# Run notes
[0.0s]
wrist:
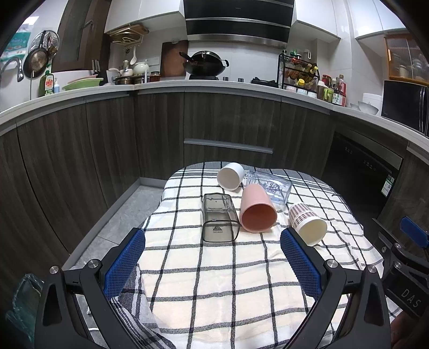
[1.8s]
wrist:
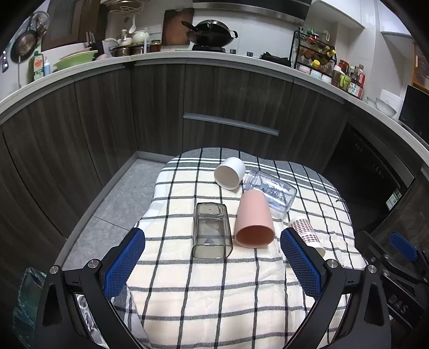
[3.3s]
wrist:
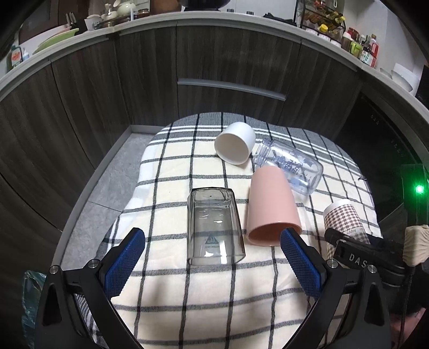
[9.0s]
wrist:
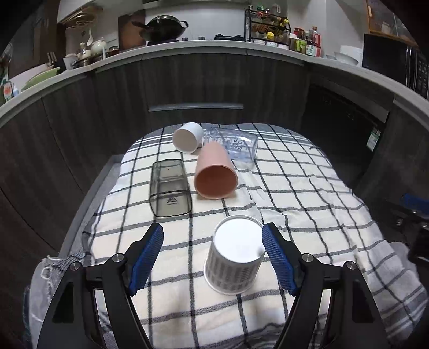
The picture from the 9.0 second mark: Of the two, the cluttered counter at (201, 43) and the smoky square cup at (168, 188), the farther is the cluttered counter.
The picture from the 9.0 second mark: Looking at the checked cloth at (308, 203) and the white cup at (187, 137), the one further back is the white cup.
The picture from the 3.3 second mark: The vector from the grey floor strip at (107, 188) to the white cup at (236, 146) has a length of 85.5 cm.
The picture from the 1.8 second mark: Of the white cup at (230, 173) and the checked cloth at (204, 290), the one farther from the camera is the white cup.
